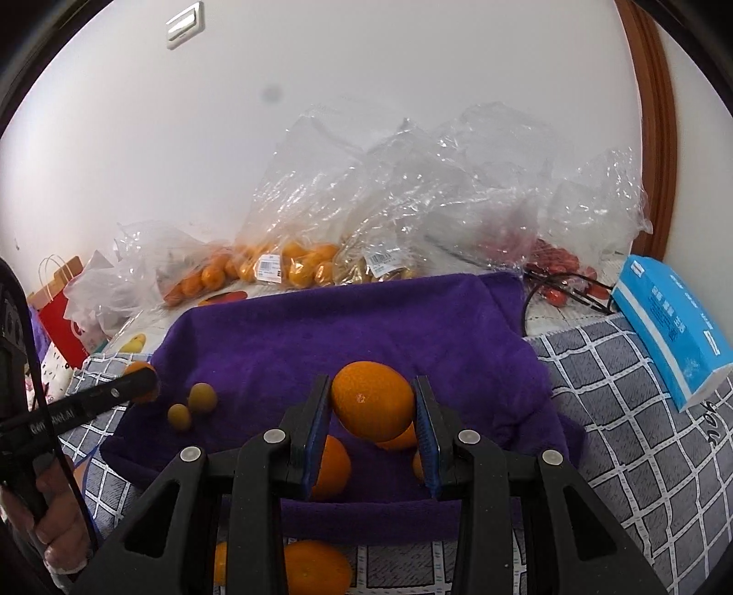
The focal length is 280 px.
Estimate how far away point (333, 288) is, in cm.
27.8
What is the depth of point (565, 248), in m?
0.295
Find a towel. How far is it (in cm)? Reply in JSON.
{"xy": [451, 329], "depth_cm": 24.6}
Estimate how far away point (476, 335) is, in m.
0.221
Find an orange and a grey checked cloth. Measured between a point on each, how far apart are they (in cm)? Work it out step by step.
Orange: at (372, 399), depth ~ 9.7 cm
Grey checked cloth: at (607, 393), depth ~ 16.0 cm
Difference across the image ~ 19.1 cm
Depth difference = 16.0 - 9.7 = 6.3 cm
Straight-line distance = sqrt(difference across the image**2 + depth difference**2) = sqrt(19.1**2 + 6.3**2) = 20.1 cm
